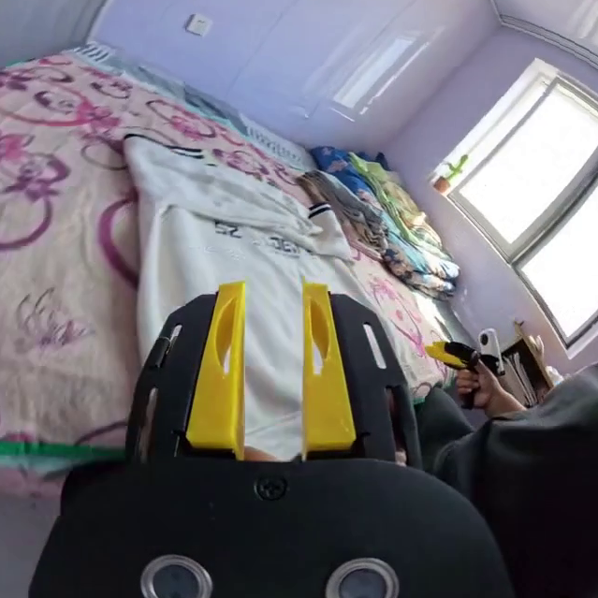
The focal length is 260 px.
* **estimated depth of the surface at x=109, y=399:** 0.17 m
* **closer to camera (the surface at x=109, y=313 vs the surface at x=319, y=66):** the surface at x=109, y=313
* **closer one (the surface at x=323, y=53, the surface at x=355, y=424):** the surface at x=355, y=424
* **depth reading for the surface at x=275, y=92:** 1.29 m
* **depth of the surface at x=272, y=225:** 0.53 m
